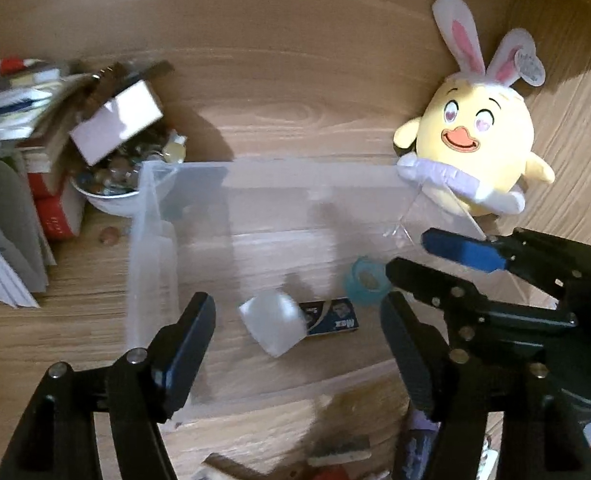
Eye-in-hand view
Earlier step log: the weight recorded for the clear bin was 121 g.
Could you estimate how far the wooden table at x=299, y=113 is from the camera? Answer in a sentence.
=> Measured from the camera, the wooden table at x=299, y=113 is 314 mm away.
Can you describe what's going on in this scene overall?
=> Black gripper arms reach in over a clear plastic bin holding a few small items on a wood-grain surface. A yellow plush toy with bunny ears sits behind the bin, and a cluttered pile of books and odds and ends is off to the left.
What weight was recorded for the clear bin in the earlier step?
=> 121 g
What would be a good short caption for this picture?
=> Robot grippers over a clear plastic bin
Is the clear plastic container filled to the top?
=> No, it's mostly empty
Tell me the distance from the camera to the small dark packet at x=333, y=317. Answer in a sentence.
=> The z-distance from the camera to the small dark packet at x=333, y=317 is 210 mm.
